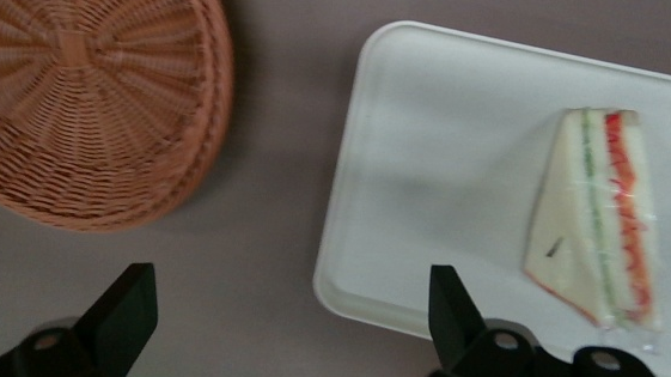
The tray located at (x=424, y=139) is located 22.3 centimetres from the end effector's fingertips.
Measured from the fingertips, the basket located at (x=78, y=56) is 31.3 centimetres away.
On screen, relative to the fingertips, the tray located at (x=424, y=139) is higher.
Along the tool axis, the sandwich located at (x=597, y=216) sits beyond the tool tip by 12.8 centimetres.
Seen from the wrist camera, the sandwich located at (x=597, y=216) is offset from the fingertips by 18.4 centimetres to the right.
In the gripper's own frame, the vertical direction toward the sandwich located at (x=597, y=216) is down.
